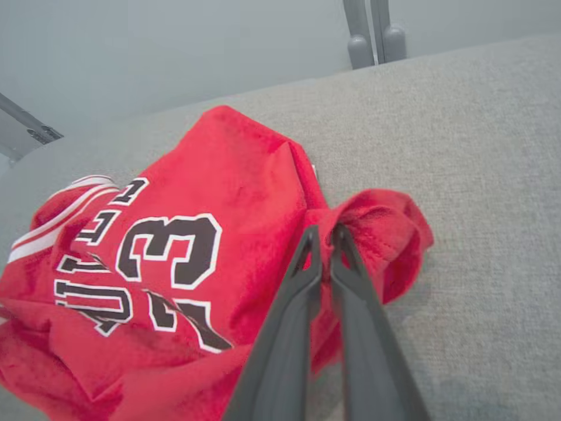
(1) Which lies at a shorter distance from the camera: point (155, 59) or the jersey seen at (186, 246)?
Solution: the jersey seen at (186, 246)
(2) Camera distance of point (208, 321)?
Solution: 15.4 cm
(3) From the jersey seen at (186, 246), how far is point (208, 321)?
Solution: 4.4 cm
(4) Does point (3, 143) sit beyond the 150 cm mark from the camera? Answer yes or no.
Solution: no
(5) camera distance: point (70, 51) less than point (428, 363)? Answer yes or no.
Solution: no
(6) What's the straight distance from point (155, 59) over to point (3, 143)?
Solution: 57.7 cm
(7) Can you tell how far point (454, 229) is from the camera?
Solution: 16.9 cm
